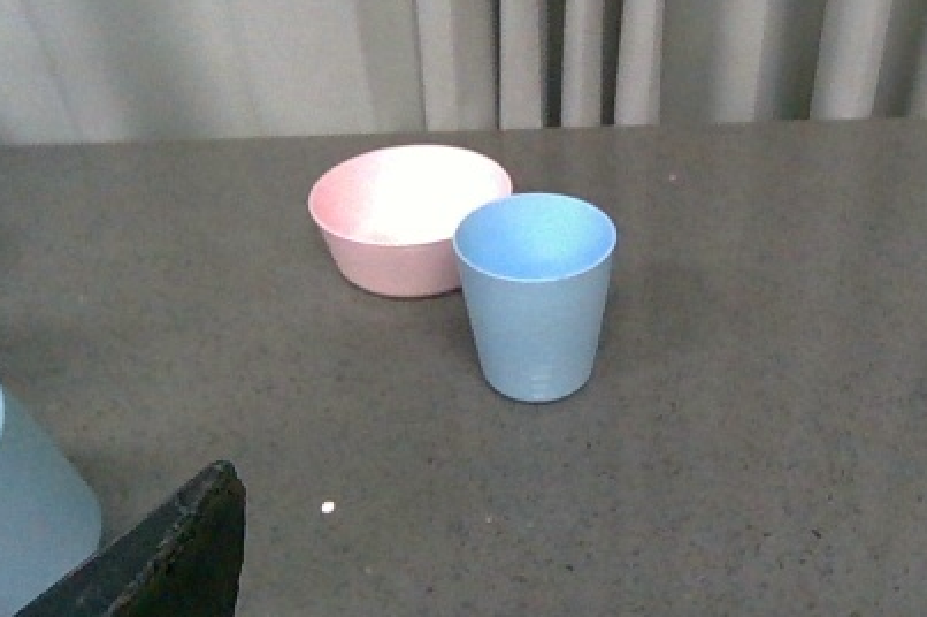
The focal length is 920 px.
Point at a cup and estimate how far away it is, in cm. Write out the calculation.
Pixel: (534, 254)
Opposite edges: (534, 194), (534, 401)
Apparent size = 401 - 194 = 207 px
True size: about 10.3 cm
Depth = focal length * true size / apparent size = 920 * 10.3 / 207 = 45.8 cm
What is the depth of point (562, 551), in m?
0.37
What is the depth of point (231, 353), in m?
0.48
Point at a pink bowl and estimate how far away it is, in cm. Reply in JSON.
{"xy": [387, 210], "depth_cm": 58.2}
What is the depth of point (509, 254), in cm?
46.4
